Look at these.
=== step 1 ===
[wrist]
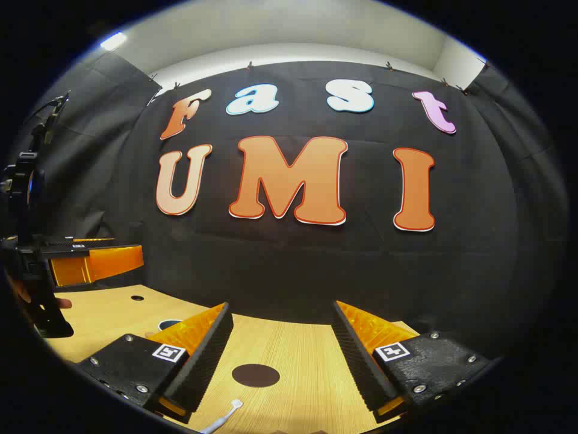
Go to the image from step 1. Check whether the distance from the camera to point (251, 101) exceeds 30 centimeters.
Yes

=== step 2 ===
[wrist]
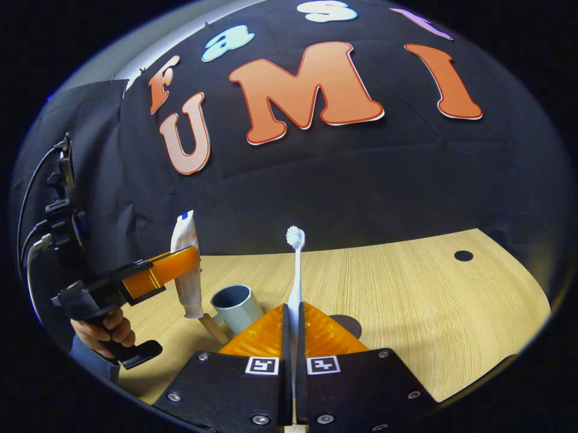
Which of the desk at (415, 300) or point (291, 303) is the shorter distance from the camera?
point (291, 303)

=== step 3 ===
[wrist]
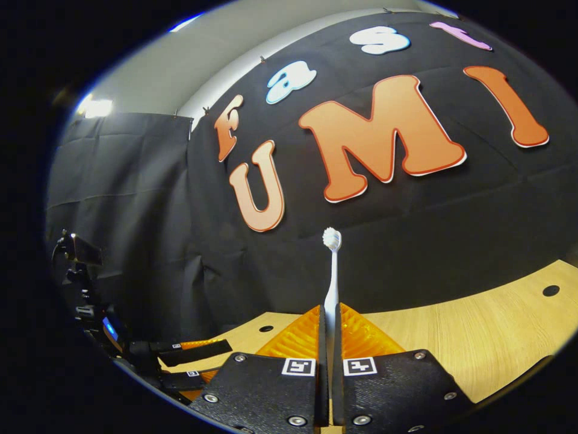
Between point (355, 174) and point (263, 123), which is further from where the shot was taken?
point (263, 123)

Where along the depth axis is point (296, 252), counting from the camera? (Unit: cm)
59.0

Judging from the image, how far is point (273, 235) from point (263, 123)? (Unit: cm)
45.4

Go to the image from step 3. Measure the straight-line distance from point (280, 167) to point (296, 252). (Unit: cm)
30.0

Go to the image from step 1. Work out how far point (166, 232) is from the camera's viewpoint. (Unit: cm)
64.2

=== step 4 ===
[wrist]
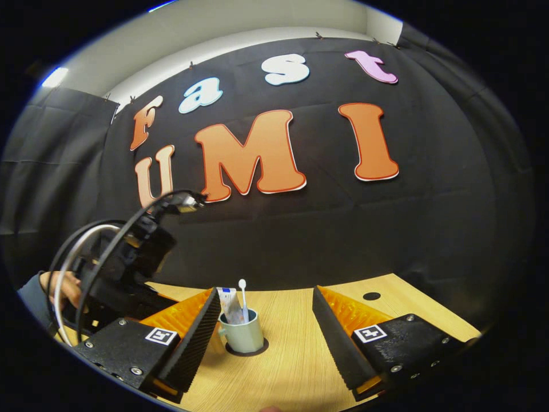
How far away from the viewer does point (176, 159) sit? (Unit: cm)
62.5

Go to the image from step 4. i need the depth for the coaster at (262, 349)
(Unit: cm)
24.9

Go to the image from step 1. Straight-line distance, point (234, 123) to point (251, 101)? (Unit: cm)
14.0

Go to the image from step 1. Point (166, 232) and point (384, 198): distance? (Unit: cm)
77.3

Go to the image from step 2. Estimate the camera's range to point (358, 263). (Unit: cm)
42.6

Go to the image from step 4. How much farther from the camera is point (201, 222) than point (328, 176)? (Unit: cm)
10.2

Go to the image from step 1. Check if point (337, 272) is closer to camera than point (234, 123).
Yes

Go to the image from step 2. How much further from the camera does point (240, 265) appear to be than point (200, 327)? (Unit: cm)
25.8

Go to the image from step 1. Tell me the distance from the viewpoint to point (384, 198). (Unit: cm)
50.7

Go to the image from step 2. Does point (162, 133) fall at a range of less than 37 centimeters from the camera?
No

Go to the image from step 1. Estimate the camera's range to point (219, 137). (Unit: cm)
64.1

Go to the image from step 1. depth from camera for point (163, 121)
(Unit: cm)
73.7

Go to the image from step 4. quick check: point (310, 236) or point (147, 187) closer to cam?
point (310, 236)

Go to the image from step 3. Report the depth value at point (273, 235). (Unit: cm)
64.3

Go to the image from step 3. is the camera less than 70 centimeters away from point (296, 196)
Yes

